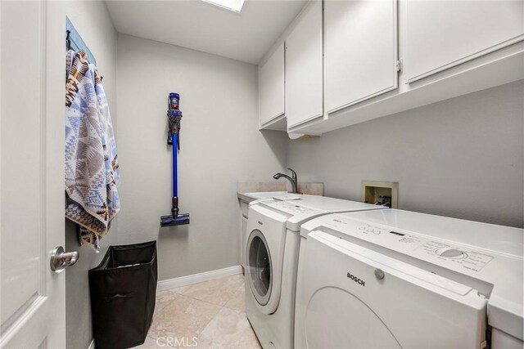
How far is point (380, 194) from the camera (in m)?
1.325
